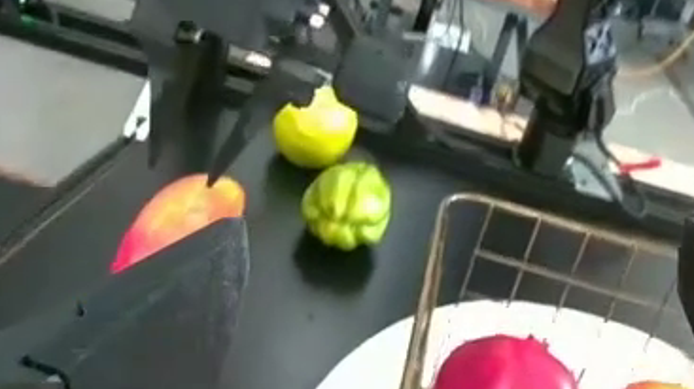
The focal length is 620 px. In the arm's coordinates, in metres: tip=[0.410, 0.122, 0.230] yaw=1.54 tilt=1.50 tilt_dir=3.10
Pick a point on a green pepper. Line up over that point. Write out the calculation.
Green pepper: pixel (348, 204)
Going straight down, the gripper lands: below the picture
Offset right in the picture ≈ -0.018 m
Offset up in the picture ≈ 0.290 m
Picture right, in the arm's axes = (cos(yaw), sin(yaw)) = (cos(1.54), sin(1.54)) = (0.031, 1.000)
Picture up, in the arm's axes = (-sin(yaw), cos(yaw)) = (-1.000, 0.031)
Move = offset right * picture right + offset up * picture up = -0.018 * (0.031, 1.000) + 0.290 * (-1.000, 0.031) = (-0.291, -0.009) m
New position = tip + move = (0.410, 0.122) + (-0.291, -0.009) = (0.119, 0.113) m
Distance to move = sqrt((-0.291)^2 + (-0.009)^2) = 0.291 m
Lined up before moving (within 0.02 m)? 0.291 >= 0.02, so no
